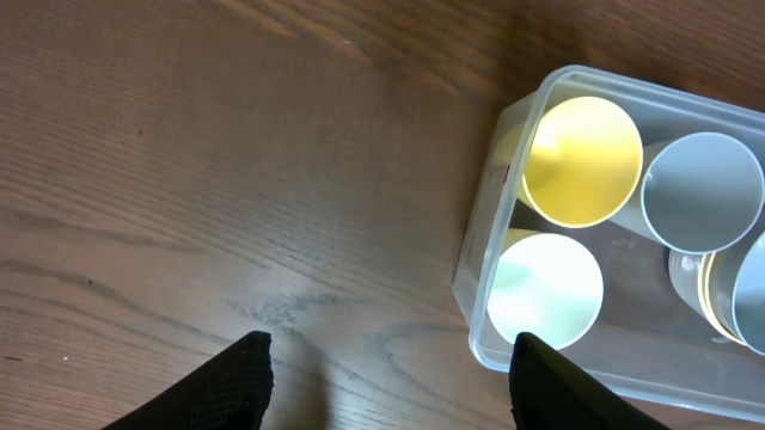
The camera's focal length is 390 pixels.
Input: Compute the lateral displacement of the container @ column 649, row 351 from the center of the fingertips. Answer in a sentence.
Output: I need to move sideways to line up with the container @ column 649, row 351, and the move is 24.2 cm to the right.
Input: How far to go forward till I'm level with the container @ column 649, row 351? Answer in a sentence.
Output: The container @ column 649, row 351 lies ahead of the gripper tips, along the gripper axis, by 19.2 cm.
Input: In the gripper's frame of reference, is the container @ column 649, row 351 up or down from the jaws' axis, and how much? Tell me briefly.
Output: Shift 19.6 cm down.
